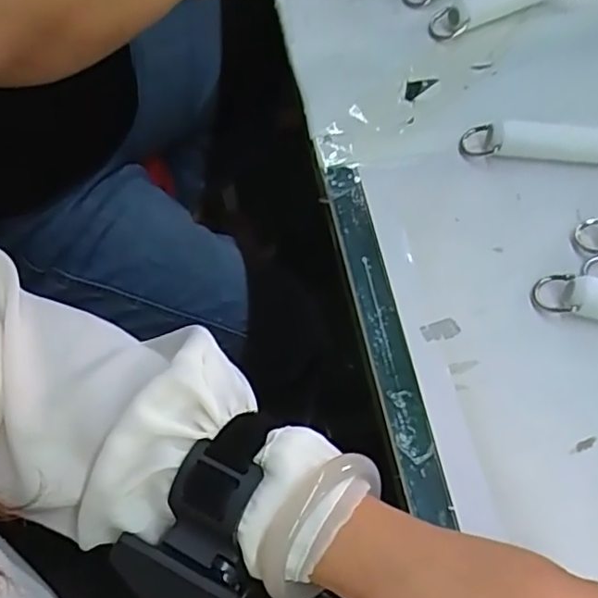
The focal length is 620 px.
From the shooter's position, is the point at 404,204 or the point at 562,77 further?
the point at 562,77

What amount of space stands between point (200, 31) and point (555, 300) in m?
0.51

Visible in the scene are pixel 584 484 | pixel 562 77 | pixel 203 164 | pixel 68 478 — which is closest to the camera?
pixel 68 478

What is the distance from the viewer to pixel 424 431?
13.65 inches

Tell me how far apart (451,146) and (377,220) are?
0.09 m

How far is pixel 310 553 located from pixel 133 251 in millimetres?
443

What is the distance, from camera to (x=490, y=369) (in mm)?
372

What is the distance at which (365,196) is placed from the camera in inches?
17.34

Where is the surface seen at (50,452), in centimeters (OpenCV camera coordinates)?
(-11.5, 7.1, 27.8)

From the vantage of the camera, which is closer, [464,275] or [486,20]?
[464,275]

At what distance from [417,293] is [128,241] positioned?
0.34 meters

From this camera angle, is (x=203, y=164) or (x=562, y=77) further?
(x=203, y=164)

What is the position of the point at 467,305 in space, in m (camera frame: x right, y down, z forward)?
(0.106, 0.004, 0.395)

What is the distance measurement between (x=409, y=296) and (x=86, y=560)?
29.7cm

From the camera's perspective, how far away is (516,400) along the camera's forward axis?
1.183ft

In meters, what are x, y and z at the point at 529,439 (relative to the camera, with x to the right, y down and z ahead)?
(0.131, 0.080, 0.349)

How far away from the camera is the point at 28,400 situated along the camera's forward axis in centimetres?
27.6

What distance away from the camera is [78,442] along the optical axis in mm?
280

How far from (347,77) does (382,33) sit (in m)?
0.07

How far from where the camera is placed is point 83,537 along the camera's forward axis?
0.986 ft

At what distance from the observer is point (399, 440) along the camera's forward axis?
0.34 metres

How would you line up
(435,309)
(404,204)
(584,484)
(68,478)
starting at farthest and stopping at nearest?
(404,204) > (435,309) > (584,484) > (68,478)

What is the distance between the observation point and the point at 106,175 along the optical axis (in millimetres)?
648
